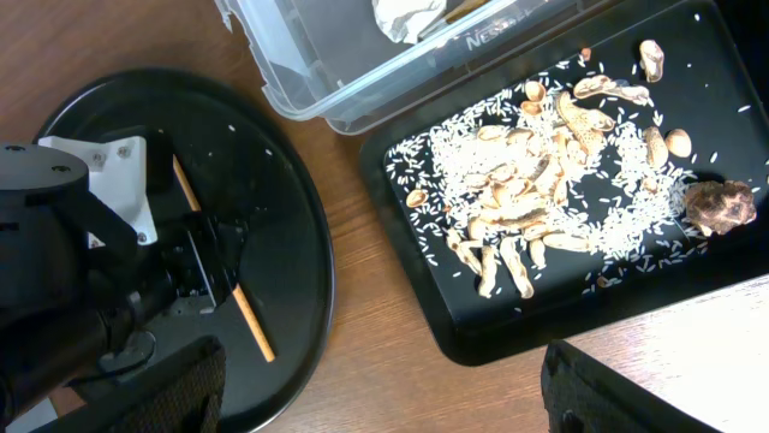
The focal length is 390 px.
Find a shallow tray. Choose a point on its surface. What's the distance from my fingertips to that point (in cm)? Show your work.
Where the fingertips would meet: pixel (380, 359), depth ≈ 9.5 cm
Shallow tray: pixel (484, 328), depth ≈ 31.5 cm
Ahead = object depth − fingertip depth = 31.5 − 9.5 = 22.0 cm
Right of the fingertips ≈ 8.4 cm
Down from the fingertips ≈ 5.7 cm
Distance = √(ahead² + right² + down²) = √(22.0² + 8.4² + 5.7²) = 24.2 cm
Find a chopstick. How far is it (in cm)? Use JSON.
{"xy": [188, 194], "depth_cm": 36.9}
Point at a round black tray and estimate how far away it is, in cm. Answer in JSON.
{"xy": [244, 167], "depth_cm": 35.2}
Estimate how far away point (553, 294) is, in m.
0.298
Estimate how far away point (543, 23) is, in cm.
28.3
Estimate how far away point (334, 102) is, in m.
0.222
